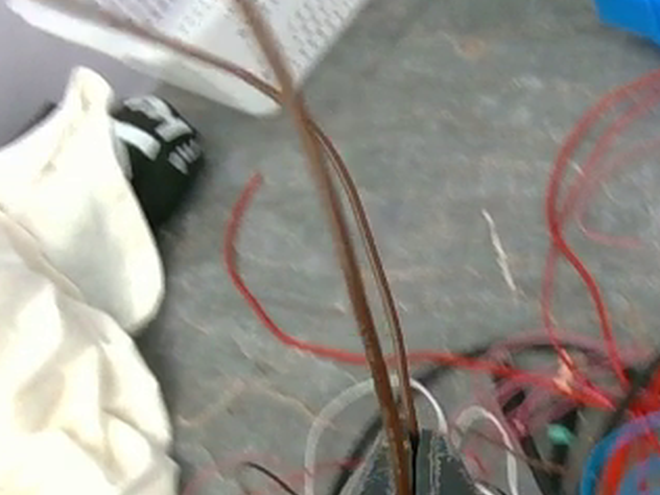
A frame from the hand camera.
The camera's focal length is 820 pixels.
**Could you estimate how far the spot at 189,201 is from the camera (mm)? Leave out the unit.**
600

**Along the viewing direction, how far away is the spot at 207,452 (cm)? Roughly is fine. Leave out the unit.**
47

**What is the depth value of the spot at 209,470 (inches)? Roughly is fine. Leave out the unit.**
18

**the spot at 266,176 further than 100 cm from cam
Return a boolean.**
false

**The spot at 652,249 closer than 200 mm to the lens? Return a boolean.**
false

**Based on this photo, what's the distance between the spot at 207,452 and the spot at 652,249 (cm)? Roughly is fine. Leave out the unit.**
27

